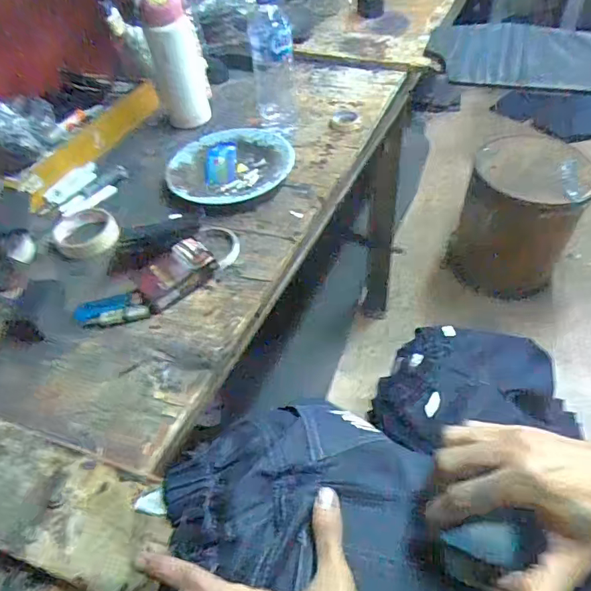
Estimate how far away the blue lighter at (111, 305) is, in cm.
60.1
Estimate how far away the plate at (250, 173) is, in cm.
76.5
